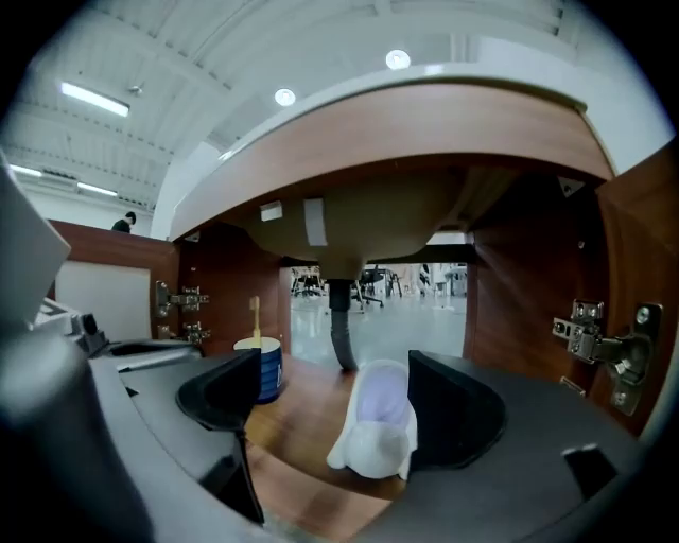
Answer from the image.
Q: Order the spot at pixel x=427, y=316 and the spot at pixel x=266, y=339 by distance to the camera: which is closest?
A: The spot at pixel x=266, y=339 is closer to the camera.
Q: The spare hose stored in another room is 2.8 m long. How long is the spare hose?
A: 2.8 m
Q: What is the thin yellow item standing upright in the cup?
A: Toothbrush
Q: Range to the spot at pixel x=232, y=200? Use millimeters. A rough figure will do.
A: About 127 millimeters.
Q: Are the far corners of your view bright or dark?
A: Dark
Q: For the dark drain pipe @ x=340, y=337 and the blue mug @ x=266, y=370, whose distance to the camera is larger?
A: The dark drain pipe sits farther back.
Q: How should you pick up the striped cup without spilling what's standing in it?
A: Grip its sides and keep it upright
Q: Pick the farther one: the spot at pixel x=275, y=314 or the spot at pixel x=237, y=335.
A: The spot at pixel x=275, y=314 is the more distant one.
